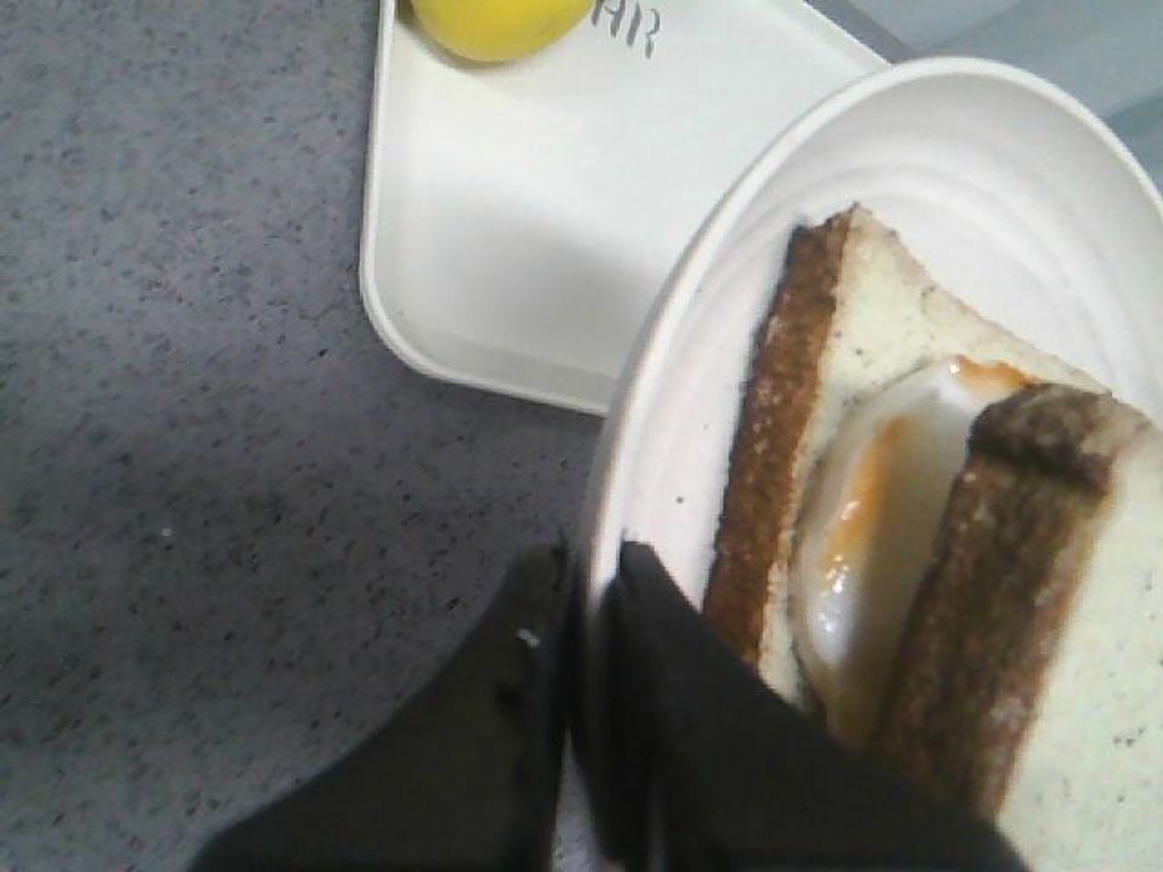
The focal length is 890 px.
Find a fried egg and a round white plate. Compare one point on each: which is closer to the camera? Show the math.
Fried egg: at (891, 527), depth ≈ 13.7 cm
Round white plate: at (982, 164), depth ≈ 17.9 cm
Comparison: 13.7 < 17.9
Closer to the camera: fried egg
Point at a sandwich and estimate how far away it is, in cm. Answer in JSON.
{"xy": [782, 456], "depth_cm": 14.5}
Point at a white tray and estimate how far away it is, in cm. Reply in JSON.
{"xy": [547, 218], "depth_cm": 35.4}
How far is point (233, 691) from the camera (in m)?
0.240
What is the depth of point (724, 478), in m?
0.152
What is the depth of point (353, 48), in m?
0.317
